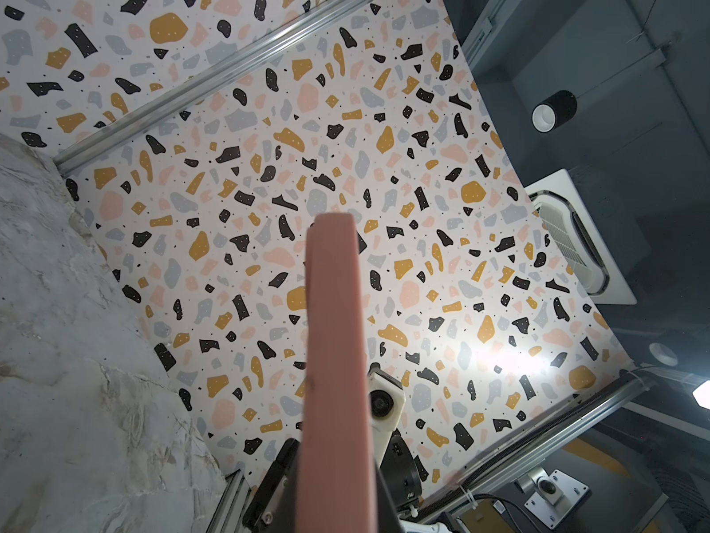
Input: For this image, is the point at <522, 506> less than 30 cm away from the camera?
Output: No
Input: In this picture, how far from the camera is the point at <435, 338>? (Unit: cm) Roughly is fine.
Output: 74 cm
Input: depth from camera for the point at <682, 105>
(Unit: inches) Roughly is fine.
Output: 82 in
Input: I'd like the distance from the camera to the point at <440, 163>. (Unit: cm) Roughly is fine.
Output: 78 cm
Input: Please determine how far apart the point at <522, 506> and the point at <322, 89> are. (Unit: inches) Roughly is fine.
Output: 39 in
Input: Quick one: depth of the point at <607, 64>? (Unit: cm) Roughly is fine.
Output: 231 cm
